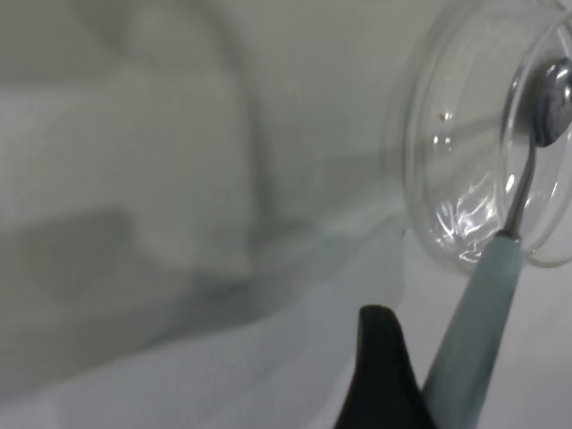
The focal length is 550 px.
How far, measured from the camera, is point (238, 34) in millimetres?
122

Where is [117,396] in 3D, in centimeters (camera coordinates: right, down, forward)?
(-3.8, 3.9, 12.1)

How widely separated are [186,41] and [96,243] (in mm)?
46

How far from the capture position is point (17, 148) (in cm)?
10.0

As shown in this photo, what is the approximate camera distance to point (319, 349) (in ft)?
0.515

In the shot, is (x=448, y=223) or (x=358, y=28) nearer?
(x=358, y=28)

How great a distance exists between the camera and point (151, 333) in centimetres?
12.3

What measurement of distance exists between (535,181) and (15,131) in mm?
177

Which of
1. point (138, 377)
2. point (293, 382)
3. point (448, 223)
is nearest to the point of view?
point (138, 377)

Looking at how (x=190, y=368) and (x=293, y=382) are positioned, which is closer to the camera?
(x=190, y=368)

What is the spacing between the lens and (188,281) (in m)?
0.127

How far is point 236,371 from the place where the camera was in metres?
0.140

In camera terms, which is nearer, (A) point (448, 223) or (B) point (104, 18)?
(B) point (104, 18)

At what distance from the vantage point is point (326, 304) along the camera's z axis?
155 millimetres

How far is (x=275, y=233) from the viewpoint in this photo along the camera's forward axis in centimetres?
14.0

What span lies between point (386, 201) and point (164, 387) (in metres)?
0.081

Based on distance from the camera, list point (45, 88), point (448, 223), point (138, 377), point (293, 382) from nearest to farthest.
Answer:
point (45, 88)
point (138, 377)
point (293, 382)
point (448, 223)

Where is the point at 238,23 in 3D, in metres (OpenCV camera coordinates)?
(-0.012, -0.044, 0.122)

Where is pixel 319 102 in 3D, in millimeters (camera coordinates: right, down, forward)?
(7, -30, 140)

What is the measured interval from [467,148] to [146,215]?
0.112 meters

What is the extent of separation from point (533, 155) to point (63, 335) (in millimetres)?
168

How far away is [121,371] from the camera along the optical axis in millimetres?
121
